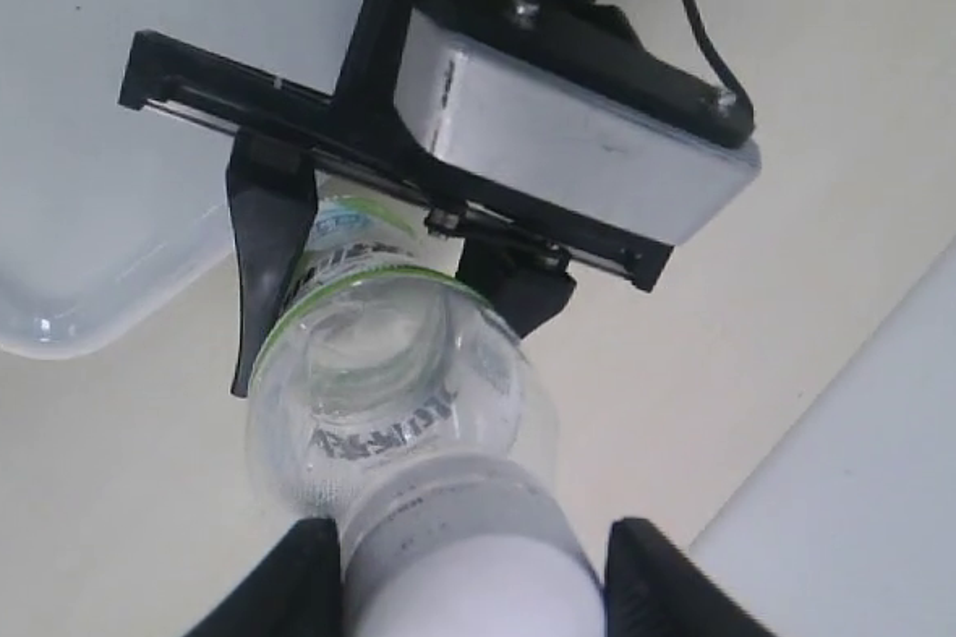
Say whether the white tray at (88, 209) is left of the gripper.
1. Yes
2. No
1
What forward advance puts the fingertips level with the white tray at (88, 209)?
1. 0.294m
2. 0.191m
2
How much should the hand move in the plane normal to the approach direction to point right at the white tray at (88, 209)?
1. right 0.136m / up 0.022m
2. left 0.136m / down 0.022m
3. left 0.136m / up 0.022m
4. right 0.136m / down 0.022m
3
